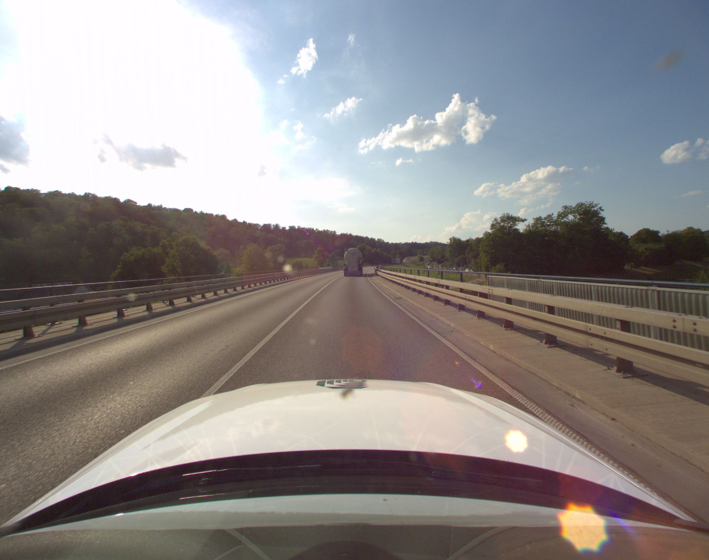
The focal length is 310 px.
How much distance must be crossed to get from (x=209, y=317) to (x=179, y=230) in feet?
229

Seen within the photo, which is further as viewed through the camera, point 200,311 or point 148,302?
point 148,302

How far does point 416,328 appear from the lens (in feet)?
22.9

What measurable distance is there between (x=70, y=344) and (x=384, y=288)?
13864 mm

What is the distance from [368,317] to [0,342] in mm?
7367

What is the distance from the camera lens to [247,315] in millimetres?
8549

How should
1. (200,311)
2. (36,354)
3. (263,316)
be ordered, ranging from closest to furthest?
(36,354) < (263,316) < (200,311)

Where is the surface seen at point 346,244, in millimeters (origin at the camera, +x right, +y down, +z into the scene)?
(-1109, -4787, 41218)

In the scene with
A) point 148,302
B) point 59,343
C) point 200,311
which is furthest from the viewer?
point 148,302

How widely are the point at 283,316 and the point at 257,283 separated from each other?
14405 mm

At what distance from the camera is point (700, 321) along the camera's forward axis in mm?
3083

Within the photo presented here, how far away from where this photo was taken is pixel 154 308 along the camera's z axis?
9.71 meters

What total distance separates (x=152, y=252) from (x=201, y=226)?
478 inches

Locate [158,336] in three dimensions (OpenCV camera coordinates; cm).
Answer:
(-391, 111, 599)

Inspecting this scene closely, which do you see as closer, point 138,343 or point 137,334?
point 138,343

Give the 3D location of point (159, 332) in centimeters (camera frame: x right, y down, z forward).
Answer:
(-421, 111, 648)

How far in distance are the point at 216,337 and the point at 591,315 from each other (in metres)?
6.03

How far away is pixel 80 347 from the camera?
208 inches

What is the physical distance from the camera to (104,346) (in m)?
5.33

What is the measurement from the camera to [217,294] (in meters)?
14.2

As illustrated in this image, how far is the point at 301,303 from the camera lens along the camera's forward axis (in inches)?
447

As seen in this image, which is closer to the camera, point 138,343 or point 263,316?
point 138,343

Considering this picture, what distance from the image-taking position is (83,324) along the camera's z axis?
705 centimetres
